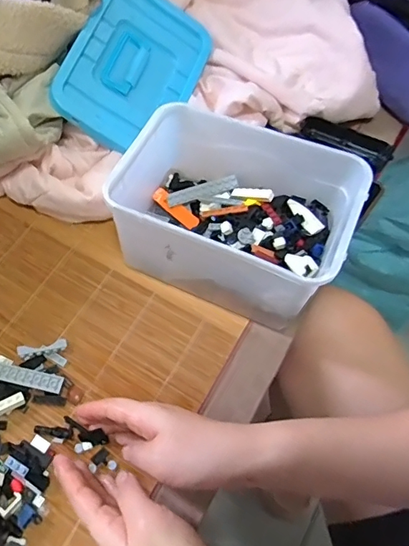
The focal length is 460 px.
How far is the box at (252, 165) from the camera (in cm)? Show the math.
Edges: (116, 163), (346, 255)
True span: about 25.4 cm
Span in pixels = sqrt((346 - 116)^2 + (255 - 163)^2) = 248 px
Distance from the camera = focal length * true span / span in pixels = 460 * 25.4 / 248 = 47.1 cm
